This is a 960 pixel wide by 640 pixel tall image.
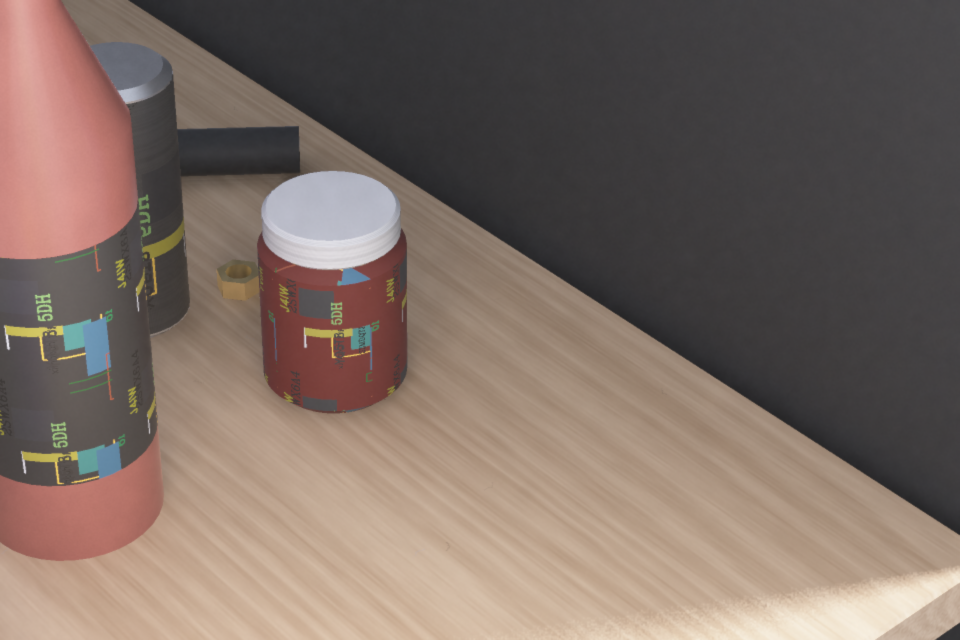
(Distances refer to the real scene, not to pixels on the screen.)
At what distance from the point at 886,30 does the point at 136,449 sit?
1.135 ft

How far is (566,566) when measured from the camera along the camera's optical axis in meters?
0.913

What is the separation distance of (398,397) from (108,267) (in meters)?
0.201

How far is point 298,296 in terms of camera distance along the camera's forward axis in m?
0.953

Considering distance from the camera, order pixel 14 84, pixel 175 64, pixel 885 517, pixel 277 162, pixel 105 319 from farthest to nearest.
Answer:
pixel 175 64
pixel 277 162
pixel 885 517
pixel 105 319
pixel 14 84

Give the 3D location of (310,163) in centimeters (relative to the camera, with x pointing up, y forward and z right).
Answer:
(8.3, 117.0, -9.0)

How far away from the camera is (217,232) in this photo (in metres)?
1.114

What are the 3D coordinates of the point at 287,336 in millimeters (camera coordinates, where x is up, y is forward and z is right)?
(-7, 969, -85)

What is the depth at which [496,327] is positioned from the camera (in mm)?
1050

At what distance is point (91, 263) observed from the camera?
83.5 cm

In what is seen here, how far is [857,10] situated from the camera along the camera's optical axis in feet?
2.898

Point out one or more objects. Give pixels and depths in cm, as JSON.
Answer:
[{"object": "jar", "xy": [333, 291], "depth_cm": 94.8}]

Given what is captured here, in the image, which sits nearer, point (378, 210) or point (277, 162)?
point (378, 210)

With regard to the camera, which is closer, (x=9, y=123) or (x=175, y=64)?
(x=9, y=123)

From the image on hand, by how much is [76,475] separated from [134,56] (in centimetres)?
20.6

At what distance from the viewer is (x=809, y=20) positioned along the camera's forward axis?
906 millimetres

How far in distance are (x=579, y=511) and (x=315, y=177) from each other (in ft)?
0.622

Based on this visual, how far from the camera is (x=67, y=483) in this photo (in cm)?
88.7
